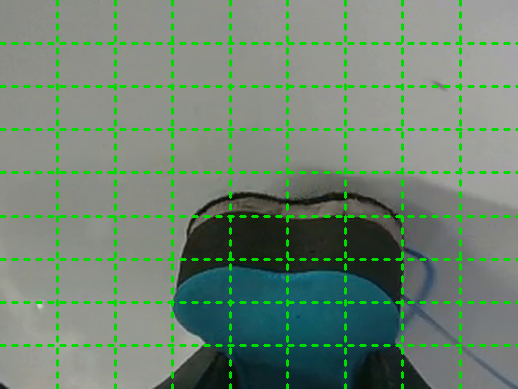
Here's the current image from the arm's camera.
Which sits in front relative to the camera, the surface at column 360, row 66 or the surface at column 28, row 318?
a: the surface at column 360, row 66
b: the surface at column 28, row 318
a
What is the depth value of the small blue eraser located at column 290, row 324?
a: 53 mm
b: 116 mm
b
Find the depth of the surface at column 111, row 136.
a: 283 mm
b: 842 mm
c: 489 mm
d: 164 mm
d
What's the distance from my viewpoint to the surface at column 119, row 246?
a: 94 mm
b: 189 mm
b
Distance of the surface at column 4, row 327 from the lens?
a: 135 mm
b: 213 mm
b
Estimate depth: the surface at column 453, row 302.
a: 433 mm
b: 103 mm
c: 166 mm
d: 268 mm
c
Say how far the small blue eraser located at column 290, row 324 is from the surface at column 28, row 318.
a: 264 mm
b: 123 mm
b
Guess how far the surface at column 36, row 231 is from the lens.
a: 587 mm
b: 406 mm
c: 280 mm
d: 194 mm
d
